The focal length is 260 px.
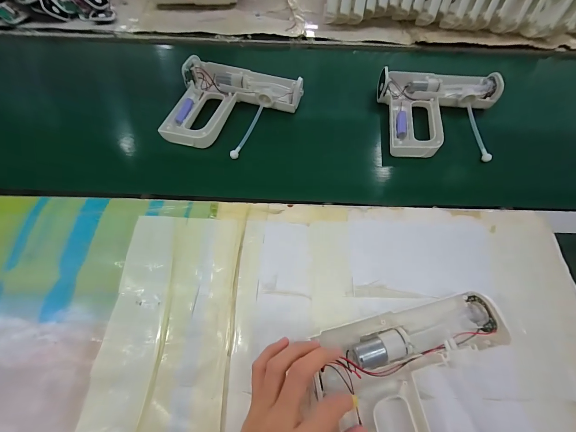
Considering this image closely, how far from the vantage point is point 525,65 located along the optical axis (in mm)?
668

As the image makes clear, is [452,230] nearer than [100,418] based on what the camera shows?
No

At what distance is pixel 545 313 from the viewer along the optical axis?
32.5 cm

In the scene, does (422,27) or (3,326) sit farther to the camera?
(422,27)

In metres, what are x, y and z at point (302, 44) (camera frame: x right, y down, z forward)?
(0.031, -0.378, 0.581)

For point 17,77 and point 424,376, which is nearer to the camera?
point 424,376

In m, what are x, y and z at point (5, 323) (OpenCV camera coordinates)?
(-0.329, 0.126, 0.305)

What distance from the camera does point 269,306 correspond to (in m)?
0.320

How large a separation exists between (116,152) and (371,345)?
1.659m

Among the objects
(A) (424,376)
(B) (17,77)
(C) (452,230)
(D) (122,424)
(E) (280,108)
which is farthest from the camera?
(B) (17,77)

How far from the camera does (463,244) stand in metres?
0.362

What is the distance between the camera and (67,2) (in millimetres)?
572

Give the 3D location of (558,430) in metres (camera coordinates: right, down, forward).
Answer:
(0.282, 0.225, 0.274)

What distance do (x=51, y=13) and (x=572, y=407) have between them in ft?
3.507

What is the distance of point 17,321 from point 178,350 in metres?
0.194

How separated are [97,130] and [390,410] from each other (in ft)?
5.249

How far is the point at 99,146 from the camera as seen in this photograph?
4.265 feet

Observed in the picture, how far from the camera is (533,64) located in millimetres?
663

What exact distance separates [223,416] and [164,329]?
113 mm

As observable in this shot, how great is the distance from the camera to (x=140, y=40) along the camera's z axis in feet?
1.914

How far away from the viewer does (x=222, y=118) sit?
1.487ft

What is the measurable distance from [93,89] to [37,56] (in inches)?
20.23

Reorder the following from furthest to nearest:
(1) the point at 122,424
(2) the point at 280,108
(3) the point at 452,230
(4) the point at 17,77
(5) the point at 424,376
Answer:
(4) the point at 17,77 → (2) the point at 280,108 → (3) the point at 452,230 → (5) the point at 424,376 → (1) the point at 122,424
